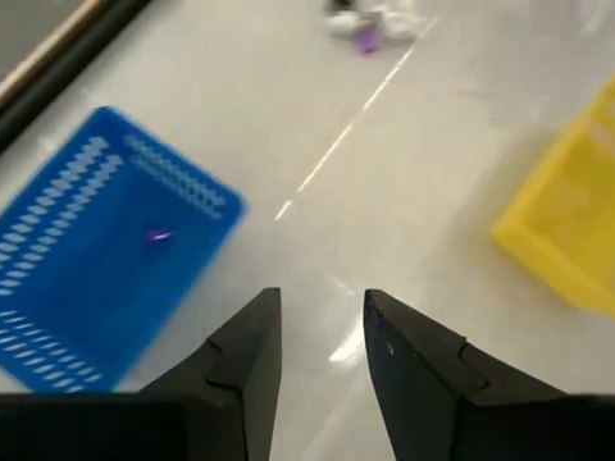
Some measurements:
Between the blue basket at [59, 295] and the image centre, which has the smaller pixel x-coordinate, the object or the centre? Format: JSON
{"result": "the object"}
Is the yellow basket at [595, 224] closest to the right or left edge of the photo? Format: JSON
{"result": "right"}
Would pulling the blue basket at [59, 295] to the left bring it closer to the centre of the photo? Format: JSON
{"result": "no"}
